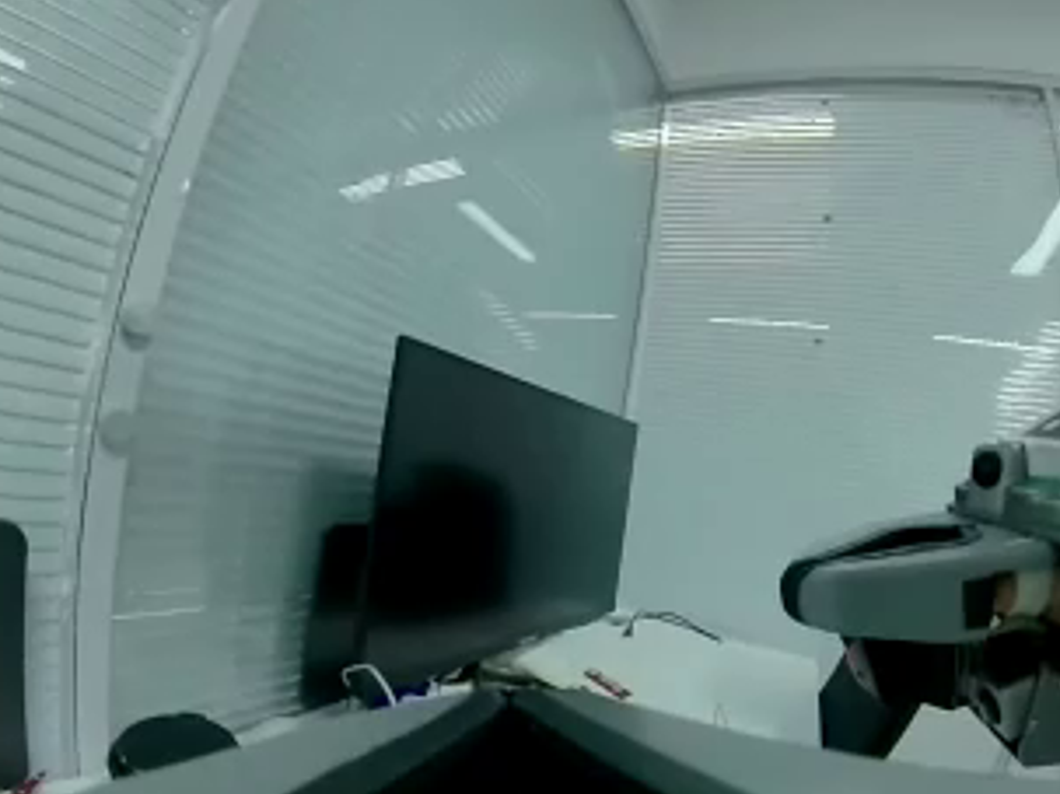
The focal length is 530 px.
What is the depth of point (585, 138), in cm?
113.9
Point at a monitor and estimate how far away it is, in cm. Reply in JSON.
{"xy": [502, 484], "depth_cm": 66.8}
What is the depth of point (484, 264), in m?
0.866
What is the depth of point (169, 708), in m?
0.471
